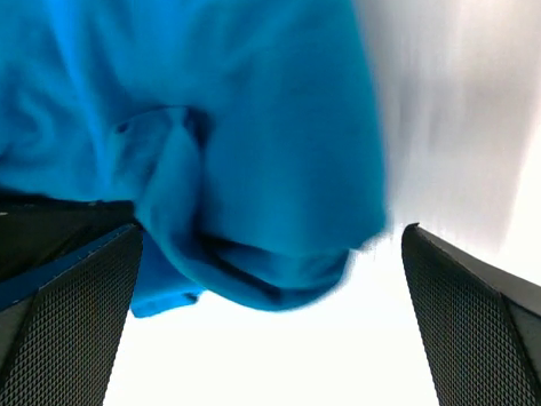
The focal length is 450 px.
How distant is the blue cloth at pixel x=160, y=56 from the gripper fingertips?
~7.4 centimeters.
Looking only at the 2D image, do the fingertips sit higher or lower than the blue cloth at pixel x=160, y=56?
Lower.
